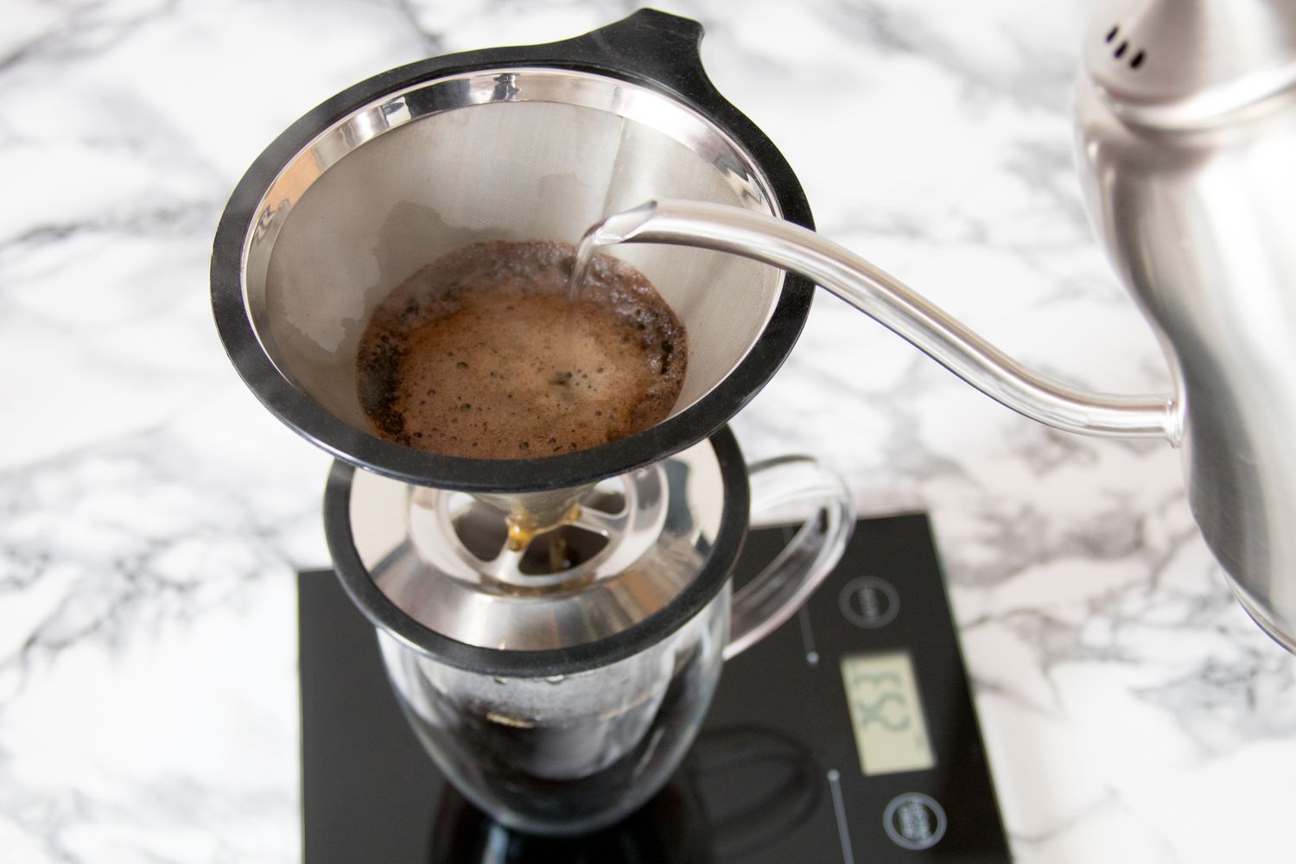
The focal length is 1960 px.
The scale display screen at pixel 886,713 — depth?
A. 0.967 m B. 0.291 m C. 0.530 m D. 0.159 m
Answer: C. 0.530 m
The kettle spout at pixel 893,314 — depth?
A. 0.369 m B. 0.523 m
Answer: A. 0.369 m
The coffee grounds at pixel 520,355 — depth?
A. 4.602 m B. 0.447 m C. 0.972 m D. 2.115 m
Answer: B. 0.447 m
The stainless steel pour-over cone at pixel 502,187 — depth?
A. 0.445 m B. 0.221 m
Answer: A. 0.445 m
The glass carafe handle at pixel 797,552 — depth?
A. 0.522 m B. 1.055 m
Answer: A. 0.522 m
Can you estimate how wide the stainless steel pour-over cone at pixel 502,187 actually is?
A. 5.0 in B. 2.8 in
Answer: A. 5.0 in
